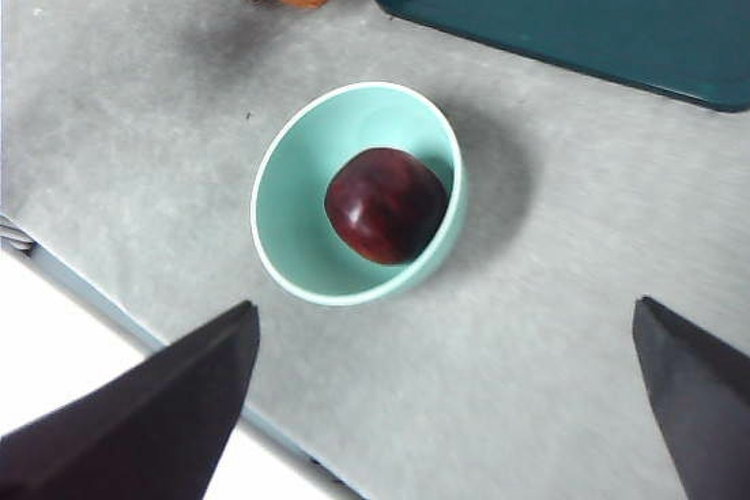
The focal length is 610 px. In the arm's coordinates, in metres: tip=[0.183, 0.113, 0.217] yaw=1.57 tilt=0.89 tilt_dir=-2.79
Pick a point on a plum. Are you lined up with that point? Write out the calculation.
Plum: pixel (387, 205)
Spot straight below the gripper: (609, 404)
Error right in the image ~ -0.089 m
Error up in the image ~ 0.090 m
Image right, in the arm's axes = (cos(yaw), sin(yaw)) = (cos(1.57), sin(1.57)) = (0.001, 1.000)
Image up, in the arm's axes = (-sin(yaw), cos(yaw)) = (-1.000, 0.001)
Move = error right * image right + error up * image up = -0.089 * (0.001, 1.000) + 0.090 * (-1.000, 0.001) = (-0.090, -0.089) m
Goal = tip + move = (0.183, 0.113) + (-0.090, -0.089) = (0.093, 0.024) m
Length of the move = sqrt((-0.090)**2 + (-0.089)**2) = 0.127 m
Lined up (within 0.02 m)? 0.127 >= 0.02, so no
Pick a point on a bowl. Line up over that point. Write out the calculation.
Bowl: pixel (291, 200)
Spot straight below the gripper: (609, 404)
Error right in the image ~ -0.158 m
Error up in the image ~ 0.108 m
Image right, in the arm's axes = (cos(yaw), sin(yaw)) = (cos(1.57), sin(1.57)) = (0.001, 1.000)
Image up, in the arm's axes = (-sin(yaw), cos(yaw)) = (-1.000, 0.001)
Move = error right * image right + error up * image up = -0.158 * (0.001, 1.000) + 0.108 * (-1.000, 0.001) = (-0.108, -0.158) m
Goal = tip + move = (0.183, 0.113) + (-0.108, -0.158) = (0.075, -0.045) m
Length of the move = sqrt((-0.108)**2 + (-0.158)**2) = 0.191 m
Lined up to begin with (within 0.02 m)? 0.191 >= 0.02, so no
